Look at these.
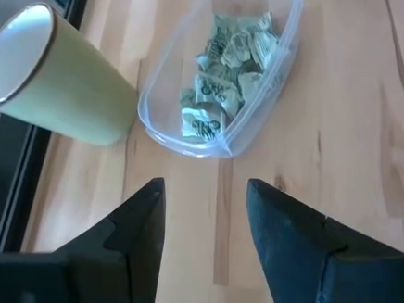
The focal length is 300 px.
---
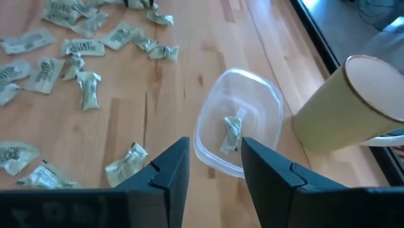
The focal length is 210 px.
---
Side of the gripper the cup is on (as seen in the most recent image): right
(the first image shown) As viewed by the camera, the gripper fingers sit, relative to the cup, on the right.
